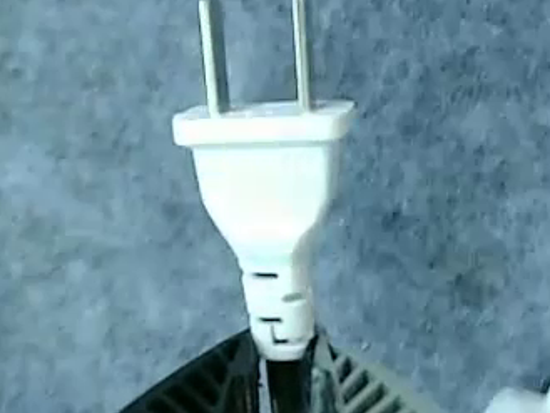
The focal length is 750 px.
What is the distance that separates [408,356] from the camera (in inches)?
6.03

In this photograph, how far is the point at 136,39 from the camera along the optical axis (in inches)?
5.44

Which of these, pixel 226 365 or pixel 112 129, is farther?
pixel 112 129

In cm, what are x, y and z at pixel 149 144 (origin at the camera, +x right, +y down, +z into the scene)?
(-2.4, -1.2, 14.4)

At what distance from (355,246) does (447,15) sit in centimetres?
4.6

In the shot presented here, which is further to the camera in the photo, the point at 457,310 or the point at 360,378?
the point at 457,310

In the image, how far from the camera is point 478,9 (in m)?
0.132

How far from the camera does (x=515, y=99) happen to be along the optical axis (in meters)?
0.136

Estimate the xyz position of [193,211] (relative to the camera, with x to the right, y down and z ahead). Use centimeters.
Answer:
(-1.6, 0.1, 14.8)

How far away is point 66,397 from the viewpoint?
164 mm

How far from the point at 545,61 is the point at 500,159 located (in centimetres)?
1.9

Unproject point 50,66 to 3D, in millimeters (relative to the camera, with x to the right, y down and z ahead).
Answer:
(-41, -25, 141)

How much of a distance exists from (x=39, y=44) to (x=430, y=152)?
74 mm

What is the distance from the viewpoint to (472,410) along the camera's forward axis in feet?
0.512

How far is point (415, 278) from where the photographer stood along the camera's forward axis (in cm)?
14.8

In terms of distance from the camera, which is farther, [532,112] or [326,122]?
[532,112]

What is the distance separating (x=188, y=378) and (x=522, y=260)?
70mm

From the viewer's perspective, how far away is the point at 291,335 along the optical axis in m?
0.121

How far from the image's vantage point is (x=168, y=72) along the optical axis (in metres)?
0.139

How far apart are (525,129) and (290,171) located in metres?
0.052
